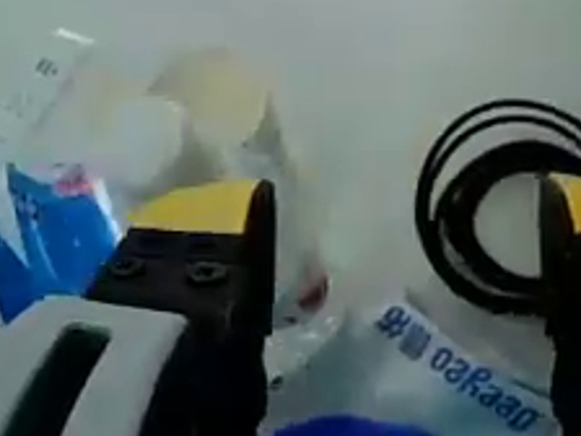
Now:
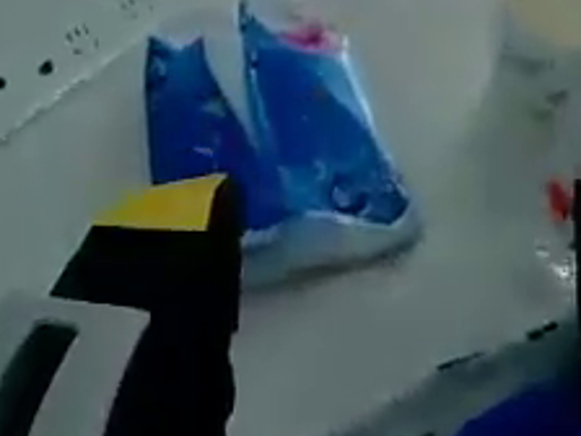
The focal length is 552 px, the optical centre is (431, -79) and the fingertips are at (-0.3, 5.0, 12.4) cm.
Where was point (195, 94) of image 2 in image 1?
[5, 253]
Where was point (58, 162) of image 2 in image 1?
out of view
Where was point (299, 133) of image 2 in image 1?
[74, 269]
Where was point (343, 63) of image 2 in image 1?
[99, 201]
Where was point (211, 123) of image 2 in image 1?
[25, 274]
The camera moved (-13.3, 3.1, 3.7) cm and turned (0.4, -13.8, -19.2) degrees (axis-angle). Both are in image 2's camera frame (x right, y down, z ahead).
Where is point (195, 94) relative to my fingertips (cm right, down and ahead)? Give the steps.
Same point in image 1: (5, 253)
Lens distortion: too large to triangulate
Estimated depth ≈ 23.8 cm
Right of the camera ≈ -11.3 cm
Down from the camera ≈ 8.3 cm
Offset = (right, down, depth) - fingertips = (-11.3, 8.3, 23.8) - (-0.3, 5.0, 12.4) = (-11.0, 3.3, 11.4) cm
Between the fingers? no
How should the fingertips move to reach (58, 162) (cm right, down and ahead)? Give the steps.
Same point in image 1: out of view, so can't triangulate
Estimated depth ≈ 22.0 cm
Right of the camera ≈ -19.6 cm
Down from the camera ≈ 12.6 cm
Offset = (right, down, depth) - fingertips = (-19.6, 12.6, 22.0) - (-0.3, 5.0, 12.4) = (-19.3, 7.6, 9.6) cm
Between the fingers? no
